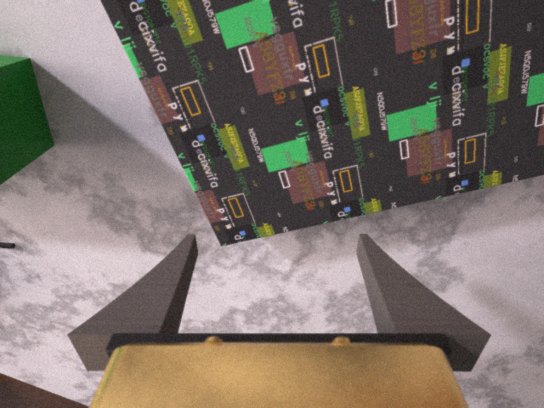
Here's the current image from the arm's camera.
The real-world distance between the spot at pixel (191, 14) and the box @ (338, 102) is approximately 6.6 centimetres.
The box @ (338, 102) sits 14.2 centimetres from the camera.
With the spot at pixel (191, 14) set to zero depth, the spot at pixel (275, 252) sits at 10.6 centimetres.
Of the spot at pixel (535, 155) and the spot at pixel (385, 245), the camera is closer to the spot at pixel (535, 155).
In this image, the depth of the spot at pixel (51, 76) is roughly 17.1 centimetres.
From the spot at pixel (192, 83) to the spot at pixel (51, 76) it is 8.6 centimetres.
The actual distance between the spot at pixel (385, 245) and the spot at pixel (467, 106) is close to 10.8 centimetres.
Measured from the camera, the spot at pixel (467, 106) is 14.2 centimetres away.
